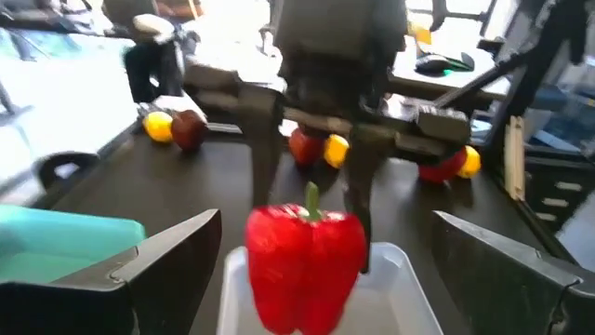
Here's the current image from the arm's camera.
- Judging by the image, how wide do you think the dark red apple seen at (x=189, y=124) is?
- Probably around 60 mm.
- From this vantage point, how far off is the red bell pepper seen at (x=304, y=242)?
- 136 mm, roughly.
